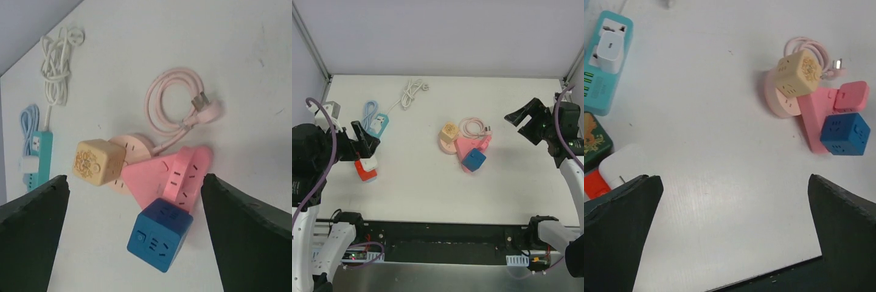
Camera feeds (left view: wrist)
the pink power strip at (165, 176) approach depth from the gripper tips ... 11.9 centimetres.
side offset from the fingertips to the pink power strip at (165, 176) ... Right 4.6 centimetres.
